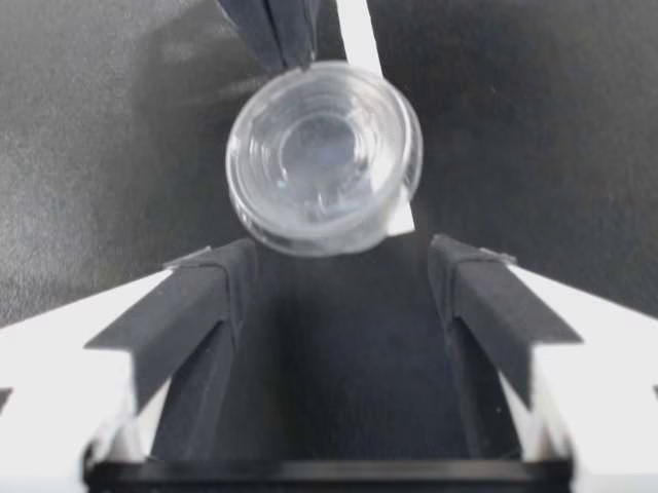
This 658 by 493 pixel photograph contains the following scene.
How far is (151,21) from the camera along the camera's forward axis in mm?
217

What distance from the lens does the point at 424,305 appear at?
0.166 m

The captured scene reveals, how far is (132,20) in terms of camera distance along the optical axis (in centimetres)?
21.9

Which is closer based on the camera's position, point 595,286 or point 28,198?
point 595,286

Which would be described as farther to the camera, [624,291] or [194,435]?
[624,291]

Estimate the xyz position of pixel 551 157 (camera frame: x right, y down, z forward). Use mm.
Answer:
(59, -26, 171)

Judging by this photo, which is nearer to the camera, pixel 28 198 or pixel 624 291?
pixel 624 291

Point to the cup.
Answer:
[323, 154]

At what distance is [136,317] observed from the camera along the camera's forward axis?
3.19 inches

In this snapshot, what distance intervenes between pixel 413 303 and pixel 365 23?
0.091 m

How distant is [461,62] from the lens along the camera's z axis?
0.616ft

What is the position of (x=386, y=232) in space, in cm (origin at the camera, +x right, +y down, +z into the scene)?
(1.6, -0.6, 17.4)

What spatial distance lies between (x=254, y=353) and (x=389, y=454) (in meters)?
0.043

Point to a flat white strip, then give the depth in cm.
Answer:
(359, 36), 19.9 cm

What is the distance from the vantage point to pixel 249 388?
0.556 feet

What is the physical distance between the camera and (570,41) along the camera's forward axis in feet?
0.596

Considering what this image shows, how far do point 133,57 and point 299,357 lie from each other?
116 mm

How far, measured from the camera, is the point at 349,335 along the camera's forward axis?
6.62 inches
